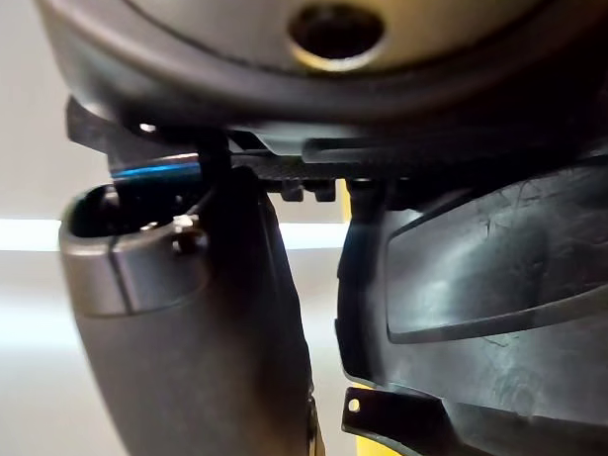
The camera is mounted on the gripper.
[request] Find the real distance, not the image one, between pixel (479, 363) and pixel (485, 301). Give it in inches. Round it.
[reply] Straight line: 1 inch.
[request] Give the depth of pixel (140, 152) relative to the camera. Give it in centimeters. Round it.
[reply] 6 centimeters.
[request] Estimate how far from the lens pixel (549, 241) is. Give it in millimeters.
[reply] Depth: 80 millimeters.
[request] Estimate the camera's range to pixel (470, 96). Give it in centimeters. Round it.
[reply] It's about 5 centimeters away.
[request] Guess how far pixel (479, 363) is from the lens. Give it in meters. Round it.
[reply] Its depth is about 0.10 meters.
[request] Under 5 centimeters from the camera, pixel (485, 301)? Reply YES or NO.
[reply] NO
